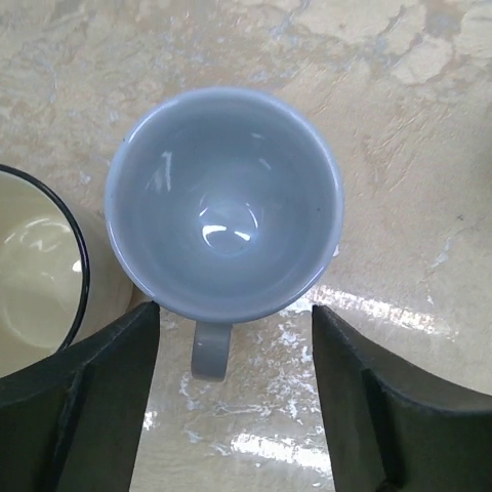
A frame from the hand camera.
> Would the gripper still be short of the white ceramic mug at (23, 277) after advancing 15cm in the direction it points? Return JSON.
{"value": false}
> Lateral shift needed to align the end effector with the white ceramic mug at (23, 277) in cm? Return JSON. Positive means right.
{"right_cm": -12.7}
